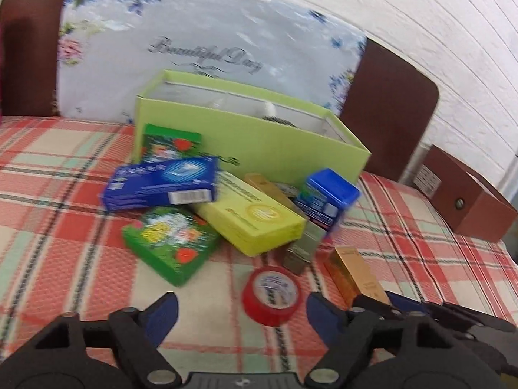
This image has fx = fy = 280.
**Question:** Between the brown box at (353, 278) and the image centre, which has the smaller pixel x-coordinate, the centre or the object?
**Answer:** the centre

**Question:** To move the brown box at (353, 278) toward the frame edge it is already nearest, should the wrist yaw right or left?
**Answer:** left

